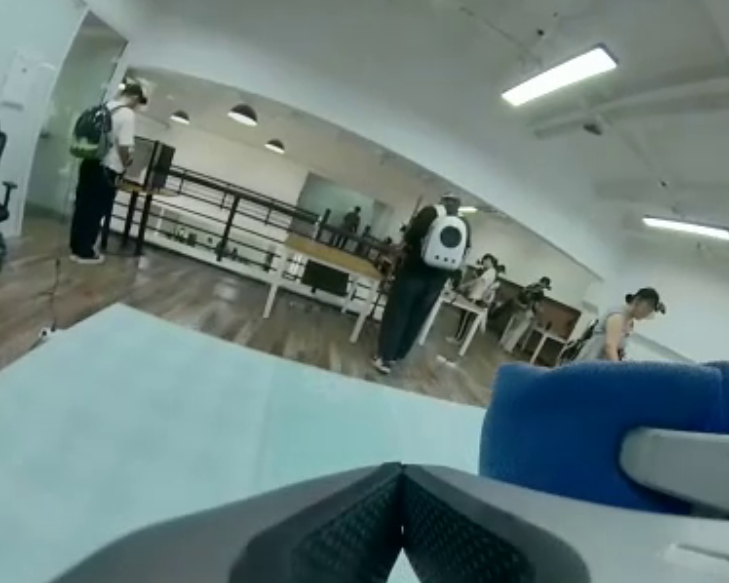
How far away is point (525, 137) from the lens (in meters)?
3.618

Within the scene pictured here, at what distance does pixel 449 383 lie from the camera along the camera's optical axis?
2845mm

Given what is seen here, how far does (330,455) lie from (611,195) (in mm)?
5356

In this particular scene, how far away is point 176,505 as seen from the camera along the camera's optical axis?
267 millimetres

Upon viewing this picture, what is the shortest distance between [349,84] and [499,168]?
7.362 ft

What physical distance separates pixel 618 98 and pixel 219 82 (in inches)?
171.20

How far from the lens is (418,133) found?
347.7 cm

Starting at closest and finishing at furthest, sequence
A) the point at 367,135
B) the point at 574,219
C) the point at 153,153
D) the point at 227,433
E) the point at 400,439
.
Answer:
the point at 227,433 → the point at 400,439 → the point at 153,153 → the point at 367,135 → the point at 574,219

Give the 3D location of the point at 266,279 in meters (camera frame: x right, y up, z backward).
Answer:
(-1.241, 0.156, -3.681)

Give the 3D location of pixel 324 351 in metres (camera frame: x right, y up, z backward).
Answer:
(-0.349, -0.515, -2.496)

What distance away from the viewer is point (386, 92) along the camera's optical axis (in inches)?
129.06

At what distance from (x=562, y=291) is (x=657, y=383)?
6.164 metres

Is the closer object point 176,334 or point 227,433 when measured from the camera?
point 227,433

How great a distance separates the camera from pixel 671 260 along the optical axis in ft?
11.091

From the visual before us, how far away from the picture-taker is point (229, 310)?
254.7cm

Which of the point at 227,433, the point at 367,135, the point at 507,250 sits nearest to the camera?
the point at 227,433

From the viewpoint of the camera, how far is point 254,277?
3.680m

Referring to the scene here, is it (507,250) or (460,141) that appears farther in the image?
(507,250)

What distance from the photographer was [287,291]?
373.1cm

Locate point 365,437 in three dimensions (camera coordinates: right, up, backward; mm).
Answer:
(-2, -281, -526)

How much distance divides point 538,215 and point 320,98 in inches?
135.21

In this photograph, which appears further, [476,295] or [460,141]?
[476,295]

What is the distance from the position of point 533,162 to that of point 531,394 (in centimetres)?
471.5
